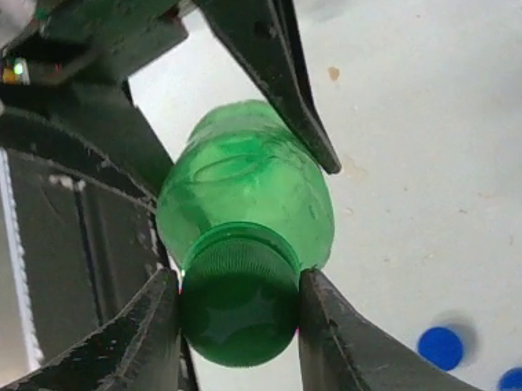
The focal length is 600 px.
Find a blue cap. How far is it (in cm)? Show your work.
Pixel: (438, 344)
Opposite edges: (425, 331), (459, 364)
Span in the image = √((459 − 425)² + (364 − 331)²) = 47 px
Physical span ≈ 3.0 cm
Distance from the camera = focal length × physical span ÷ span in the image = 600 × 3.0 ÷ 47 = 38.3 cm
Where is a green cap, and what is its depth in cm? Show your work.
Pixel: (240, 285)
Opposite edges: (237, 367), (241, 223)
Span in the image = √((241 − 237)² + (367 − 223)²) = 144 px
Physical span ≈ 3.4 cm
Distance from the camera = focal length × physical span ÷ span in the image = 600 × 3.4 ÷ 144 = 14.2 cm
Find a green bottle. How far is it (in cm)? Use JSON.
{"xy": [244, 203], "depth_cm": 17.3}
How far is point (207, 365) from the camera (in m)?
0.44
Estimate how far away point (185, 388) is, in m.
0.44
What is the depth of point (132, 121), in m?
0.25
